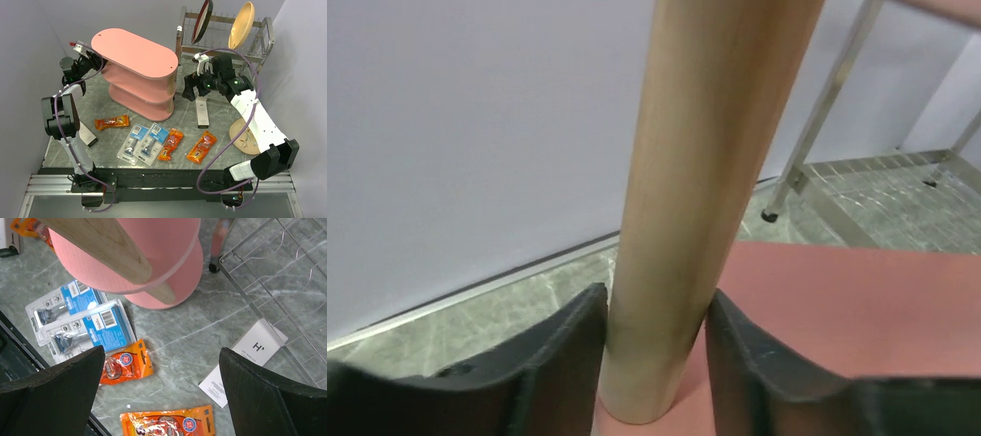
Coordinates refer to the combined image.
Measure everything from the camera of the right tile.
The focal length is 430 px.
**Give the lateral move that would center the gripper on the wooden post at [687, 197].**
right by 0.9 cm

